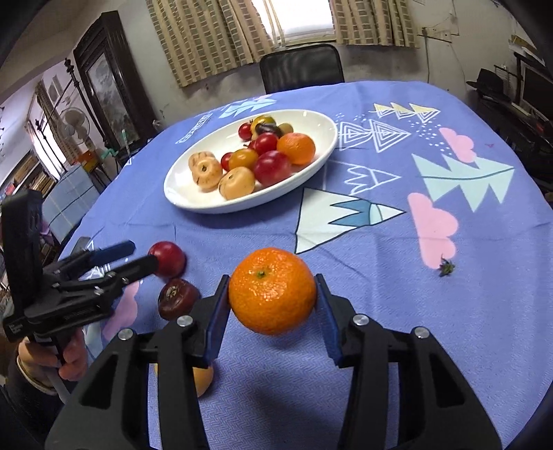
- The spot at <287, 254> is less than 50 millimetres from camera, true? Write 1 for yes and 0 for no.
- 0
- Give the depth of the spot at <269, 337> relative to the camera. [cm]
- 13.9 centimetres
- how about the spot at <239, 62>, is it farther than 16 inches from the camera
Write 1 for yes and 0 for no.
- 1
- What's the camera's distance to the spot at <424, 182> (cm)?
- 18.8 centimetres
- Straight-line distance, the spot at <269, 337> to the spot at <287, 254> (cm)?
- 7.4 centimetres
